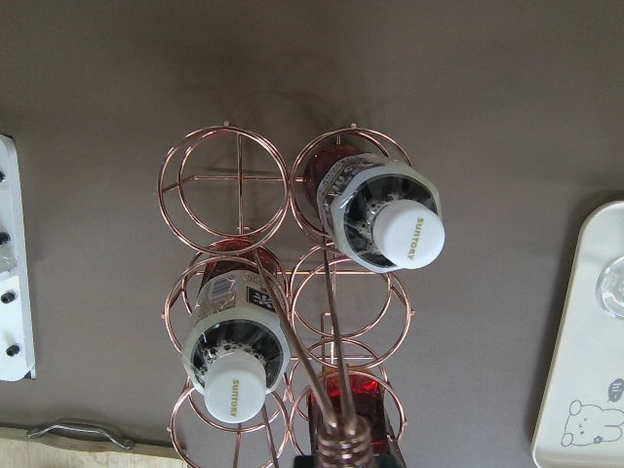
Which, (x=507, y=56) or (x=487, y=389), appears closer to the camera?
(x=507, y=56)

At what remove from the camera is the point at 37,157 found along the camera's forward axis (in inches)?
16.40

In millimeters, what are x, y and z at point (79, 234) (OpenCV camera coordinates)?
(-225, -2, 437)

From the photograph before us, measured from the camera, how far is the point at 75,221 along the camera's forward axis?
1.422 ft

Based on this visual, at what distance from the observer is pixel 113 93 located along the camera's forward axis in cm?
39.9

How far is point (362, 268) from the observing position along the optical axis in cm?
44.1

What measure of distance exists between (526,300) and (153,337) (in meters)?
0.377

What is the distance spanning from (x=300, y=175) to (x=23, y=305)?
30.7 cm

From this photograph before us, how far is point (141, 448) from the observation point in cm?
49.9

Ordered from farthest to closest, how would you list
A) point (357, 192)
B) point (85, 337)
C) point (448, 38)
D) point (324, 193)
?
point (85, 337), point (448, 38), point (324, 193), point (357, 192)

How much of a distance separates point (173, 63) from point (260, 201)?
0.140 m

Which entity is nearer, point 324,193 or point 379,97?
point 324,193

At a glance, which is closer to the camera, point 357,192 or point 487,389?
point 357,192

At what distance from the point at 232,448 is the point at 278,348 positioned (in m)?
0.303

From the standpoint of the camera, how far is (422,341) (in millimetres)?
462

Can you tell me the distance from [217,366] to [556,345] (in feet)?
1.214

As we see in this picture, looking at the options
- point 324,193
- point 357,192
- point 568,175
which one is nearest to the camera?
point 357,192

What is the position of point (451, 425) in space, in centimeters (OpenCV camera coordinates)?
(15.1, 20.4, 49.0)

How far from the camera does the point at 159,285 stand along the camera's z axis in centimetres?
45.1

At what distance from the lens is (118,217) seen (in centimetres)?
43.2

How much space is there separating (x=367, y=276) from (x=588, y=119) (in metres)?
0.240

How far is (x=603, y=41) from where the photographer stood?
0.377 meters

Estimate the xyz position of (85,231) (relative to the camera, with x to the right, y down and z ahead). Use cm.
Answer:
(-21.8, -0.5, 43.6)
